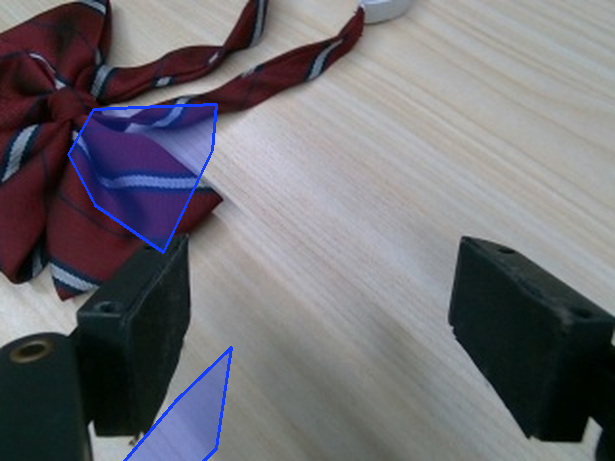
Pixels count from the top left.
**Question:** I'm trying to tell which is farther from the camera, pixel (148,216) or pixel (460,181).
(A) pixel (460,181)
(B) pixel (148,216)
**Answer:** (A)

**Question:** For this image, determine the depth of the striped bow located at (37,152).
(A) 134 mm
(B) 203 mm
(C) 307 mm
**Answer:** (A)

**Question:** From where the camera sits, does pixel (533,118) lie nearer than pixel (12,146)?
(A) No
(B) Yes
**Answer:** (A)

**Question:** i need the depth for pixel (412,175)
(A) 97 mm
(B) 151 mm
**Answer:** (B)

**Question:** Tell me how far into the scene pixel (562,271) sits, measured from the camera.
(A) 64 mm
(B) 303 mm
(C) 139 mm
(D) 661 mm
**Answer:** (C)

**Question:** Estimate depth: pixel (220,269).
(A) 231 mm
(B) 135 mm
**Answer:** (B)

